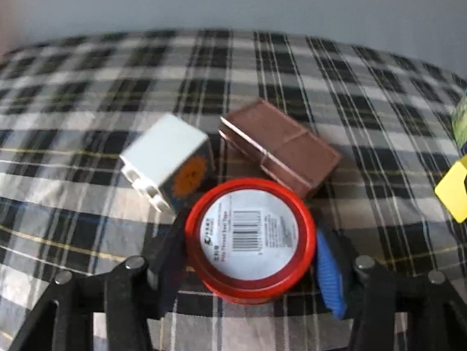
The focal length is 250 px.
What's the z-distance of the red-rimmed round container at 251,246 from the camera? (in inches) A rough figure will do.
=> 4 inches
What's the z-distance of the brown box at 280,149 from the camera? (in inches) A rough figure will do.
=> 6 inches
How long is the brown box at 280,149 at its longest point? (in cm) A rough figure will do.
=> 7 centimetres
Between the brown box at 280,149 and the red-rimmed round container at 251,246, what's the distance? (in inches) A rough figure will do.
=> 3 inches
